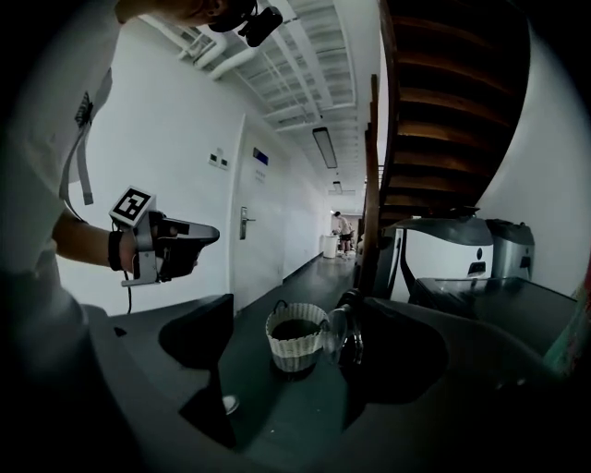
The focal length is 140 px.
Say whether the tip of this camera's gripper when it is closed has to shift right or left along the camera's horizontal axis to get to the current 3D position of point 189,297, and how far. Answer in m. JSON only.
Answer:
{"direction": "left", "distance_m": 0.795}

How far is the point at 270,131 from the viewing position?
64.02 inches

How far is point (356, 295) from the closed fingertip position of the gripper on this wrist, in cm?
65.3

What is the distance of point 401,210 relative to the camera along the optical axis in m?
1.559

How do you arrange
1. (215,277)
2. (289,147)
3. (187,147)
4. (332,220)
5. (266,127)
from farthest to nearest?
(332,220) → (289,147) → (266,127) → (215,277) → (187,147)

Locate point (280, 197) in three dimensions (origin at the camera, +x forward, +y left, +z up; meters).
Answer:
(2.032, 0.233, 0.497)

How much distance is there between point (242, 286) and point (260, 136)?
1765 mm

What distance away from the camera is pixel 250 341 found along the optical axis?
0.967 metres

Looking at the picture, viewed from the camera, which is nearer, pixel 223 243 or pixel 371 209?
pixel 223 243

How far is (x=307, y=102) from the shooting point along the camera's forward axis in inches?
50.56

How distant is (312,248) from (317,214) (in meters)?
0.992

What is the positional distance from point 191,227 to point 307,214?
3.088 metres

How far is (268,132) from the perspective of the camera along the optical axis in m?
1.598

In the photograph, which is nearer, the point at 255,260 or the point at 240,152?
the point at 240,152

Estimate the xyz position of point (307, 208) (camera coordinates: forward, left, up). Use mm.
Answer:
(3203, -279, 519)

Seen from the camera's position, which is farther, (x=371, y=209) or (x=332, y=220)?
(x=332, y=220)

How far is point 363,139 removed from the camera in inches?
76.20

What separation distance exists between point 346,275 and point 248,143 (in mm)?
2954

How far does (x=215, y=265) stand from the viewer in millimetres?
1082

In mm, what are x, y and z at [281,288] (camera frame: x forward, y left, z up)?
(2066, 230, -904)

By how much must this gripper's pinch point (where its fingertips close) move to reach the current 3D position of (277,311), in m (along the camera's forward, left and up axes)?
(0.775, 0.121, -0.510)

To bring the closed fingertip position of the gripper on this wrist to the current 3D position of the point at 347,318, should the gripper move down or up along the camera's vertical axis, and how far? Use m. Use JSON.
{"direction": "down", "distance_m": 0.346}

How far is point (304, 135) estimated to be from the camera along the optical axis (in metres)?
2.161

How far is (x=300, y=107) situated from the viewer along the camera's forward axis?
1.282 meters

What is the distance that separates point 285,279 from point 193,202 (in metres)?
1.923

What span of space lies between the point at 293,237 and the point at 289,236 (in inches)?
6.27

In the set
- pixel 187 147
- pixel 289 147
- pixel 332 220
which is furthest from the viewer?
pixel 332 220
